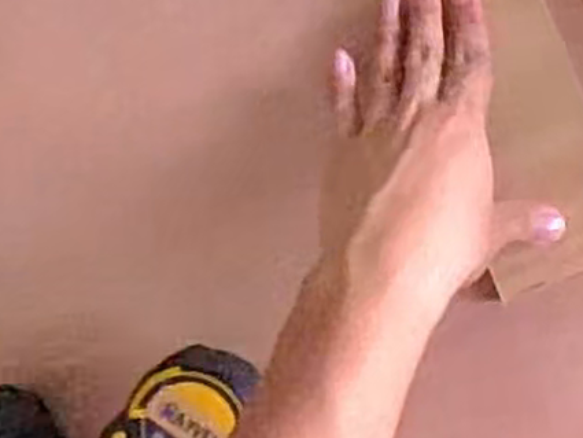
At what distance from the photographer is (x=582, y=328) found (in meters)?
0.49

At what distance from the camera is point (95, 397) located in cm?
56.1

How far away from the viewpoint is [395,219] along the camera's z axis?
40.3 centimetres

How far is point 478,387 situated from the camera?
1.633ft

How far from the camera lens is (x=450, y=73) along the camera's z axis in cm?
47.3

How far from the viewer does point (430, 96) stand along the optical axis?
0.46 m
